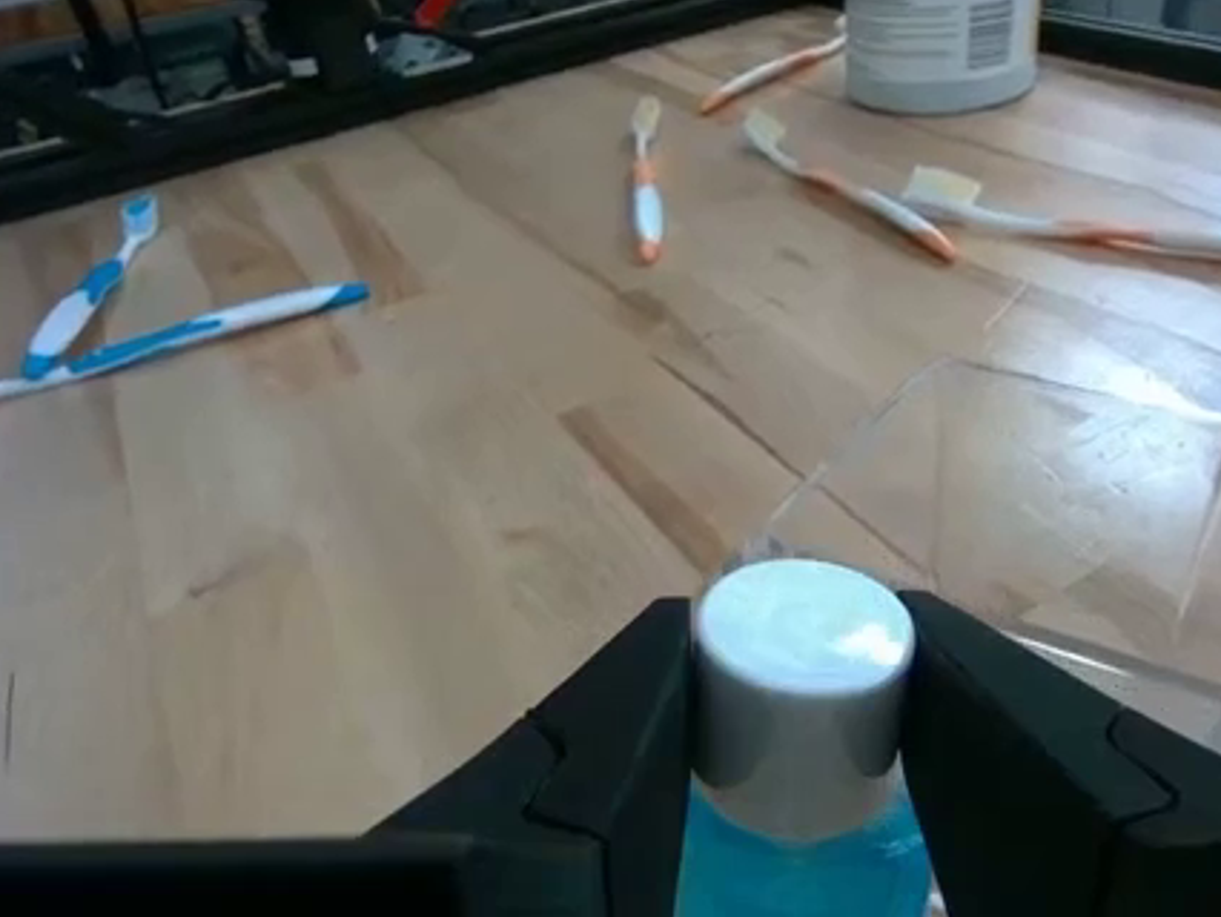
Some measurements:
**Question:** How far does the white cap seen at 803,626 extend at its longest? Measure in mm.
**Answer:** 29mm

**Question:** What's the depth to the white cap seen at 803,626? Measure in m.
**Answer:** 0.09m

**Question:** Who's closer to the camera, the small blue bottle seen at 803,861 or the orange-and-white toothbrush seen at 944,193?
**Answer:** The small blue bottle

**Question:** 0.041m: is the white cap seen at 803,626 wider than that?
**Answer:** No

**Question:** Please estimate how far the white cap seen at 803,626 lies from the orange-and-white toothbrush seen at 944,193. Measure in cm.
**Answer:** 35cm

